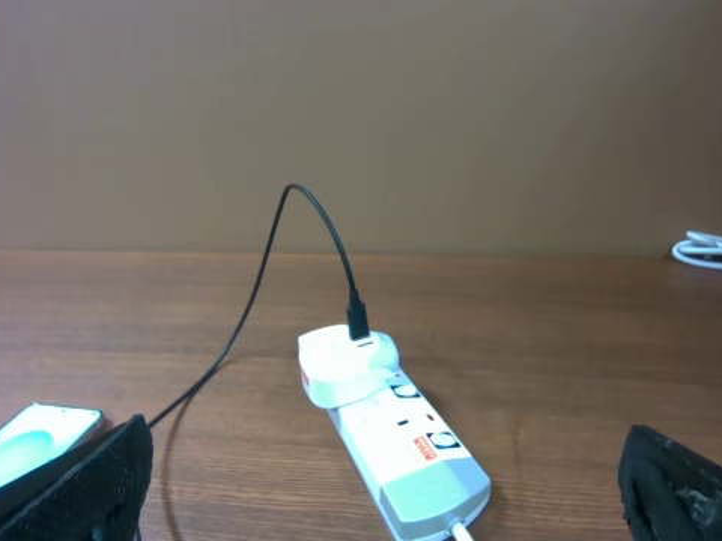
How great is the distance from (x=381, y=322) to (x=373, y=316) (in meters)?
0.01

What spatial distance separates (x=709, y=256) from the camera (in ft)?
1.88

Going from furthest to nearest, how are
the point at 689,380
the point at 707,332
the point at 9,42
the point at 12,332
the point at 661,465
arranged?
the point at 9,42 → the point at 12,332 → the point at 707,332 → the point at 689,380 → the point at 661,465

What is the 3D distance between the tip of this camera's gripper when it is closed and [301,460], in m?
0.26

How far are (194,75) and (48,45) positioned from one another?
175mm

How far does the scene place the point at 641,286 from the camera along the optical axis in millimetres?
533

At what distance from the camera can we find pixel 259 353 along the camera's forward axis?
17.80 inches

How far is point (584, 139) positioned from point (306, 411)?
43.8 centimetres

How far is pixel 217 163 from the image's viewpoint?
62.7 cm

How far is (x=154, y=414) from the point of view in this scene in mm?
385

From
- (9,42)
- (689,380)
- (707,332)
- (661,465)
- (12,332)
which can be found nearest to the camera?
(661,465)

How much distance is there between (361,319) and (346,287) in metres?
0.21

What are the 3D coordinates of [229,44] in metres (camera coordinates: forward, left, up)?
(0.560, 0.149, 0.258)

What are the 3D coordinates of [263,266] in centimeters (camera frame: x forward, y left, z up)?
(60.8, 11.8, 0.5)

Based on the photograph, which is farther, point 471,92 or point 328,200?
point 328,200

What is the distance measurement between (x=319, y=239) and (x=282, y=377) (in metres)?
0.27

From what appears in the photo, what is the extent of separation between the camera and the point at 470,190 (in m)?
0.60

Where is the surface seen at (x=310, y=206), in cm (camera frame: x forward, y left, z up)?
(63.7, 6.4, 8.3)

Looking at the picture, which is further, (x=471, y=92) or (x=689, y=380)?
(x=471, y=92)

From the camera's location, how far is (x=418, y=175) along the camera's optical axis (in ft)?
1.97

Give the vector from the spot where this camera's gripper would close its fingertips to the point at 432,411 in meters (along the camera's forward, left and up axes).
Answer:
(0.249, -0.046, -0.065)

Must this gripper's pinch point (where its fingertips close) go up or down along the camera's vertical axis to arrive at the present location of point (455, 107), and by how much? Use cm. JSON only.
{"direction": "up", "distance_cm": 22.3}

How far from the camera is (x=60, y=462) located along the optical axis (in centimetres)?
7.6

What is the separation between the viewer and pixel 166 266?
0.64 meters

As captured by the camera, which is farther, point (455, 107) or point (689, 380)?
point (455, 107)

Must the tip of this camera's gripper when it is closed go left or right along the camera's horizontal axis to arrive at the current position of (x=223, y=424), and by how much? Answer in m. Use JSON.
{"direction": "left", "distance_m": 0.107}

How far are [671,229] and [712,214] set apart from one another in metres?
0.05
